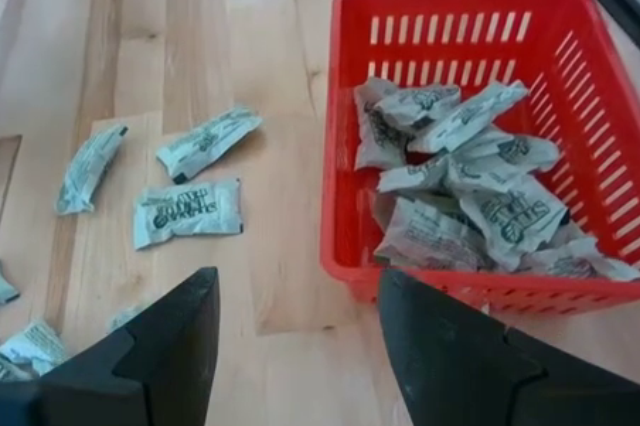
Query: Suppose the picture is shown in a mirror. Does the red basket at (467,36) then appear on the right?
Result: no
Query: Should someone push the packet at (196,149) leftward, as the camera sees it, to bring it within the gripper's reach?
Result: no
